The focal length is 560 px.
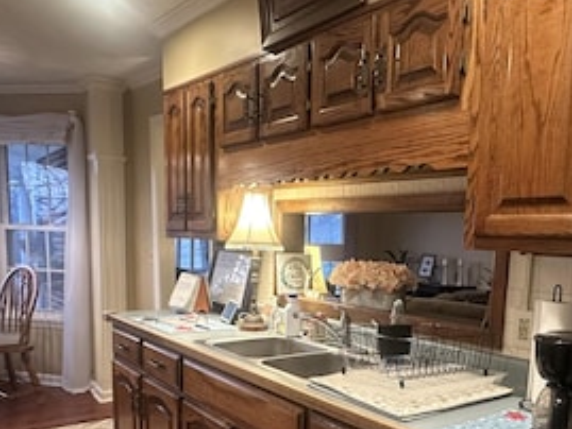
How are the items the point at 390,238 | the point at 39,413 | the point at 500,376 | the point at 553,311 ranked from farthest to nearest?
the point at 39,413 → the point at 390,238 → the point at 500,376 → the point at 553,311

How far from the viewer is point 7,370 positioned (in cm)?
470

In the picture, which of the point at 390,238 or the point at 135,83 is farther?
the point at 135,83

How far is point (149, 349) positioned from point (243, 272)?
663 millimetres

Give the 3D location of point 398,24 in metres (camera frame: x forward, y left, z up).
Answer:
(1.76, -0.35, 0.54)

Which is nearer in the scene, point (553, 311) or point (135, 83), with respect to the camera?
point (553, 311)

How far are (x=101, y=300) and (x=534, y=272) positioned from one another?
3.73 metres

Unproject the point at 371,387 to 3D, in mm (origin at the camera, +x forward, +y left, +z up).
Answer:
(1519, -247, -502)

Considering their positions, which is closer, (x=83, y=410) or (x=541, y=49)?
(x=541, y=49)

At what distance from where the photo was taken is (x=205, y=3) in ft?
9.72

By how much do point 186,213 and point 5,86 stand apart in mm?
2937

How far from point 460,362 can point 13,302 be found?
408cm

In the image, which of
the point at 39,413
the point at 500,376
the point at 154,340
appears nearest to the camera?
the point at 500,376

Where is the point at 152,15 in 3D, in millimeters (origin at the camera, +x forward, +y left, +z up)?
(3298, 648, 977)

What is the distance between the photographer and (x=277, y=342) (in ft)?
7.68

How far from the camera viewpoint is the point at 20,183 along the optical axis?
5262 millimetres

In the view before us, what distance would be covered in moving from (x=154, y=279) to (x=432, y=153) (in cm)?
319

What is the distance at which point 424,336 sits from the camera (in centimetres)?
185

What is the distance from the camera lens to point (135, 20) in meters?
3.42

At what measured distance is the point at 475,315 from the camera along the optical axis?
1705 mm

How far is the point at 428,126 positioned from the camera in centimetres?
163

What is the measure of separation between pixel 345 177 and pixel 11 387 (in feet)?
12.7

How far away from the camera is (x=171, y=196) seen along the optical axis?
328 centimetres
